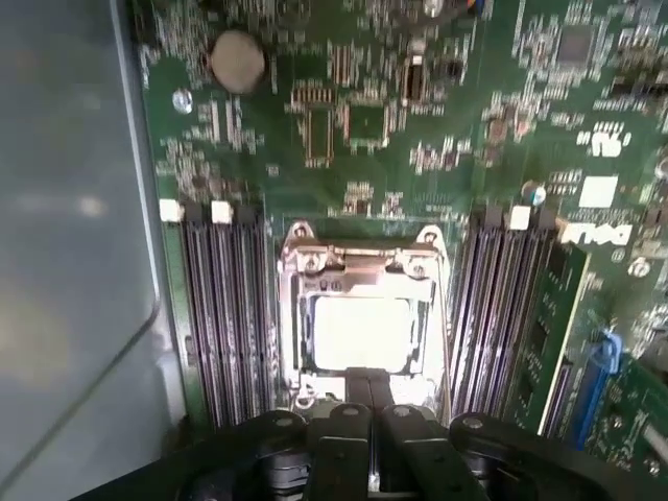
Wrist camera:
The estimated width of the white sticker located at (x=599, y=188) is 1.4 centimeters.
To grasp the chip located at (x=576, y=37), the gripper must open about 1.1 centimeters.
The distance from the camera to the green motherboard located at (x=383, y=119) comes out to 16.0 centimeters.
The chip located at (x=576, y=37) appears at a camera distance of 14.7 centimeters.
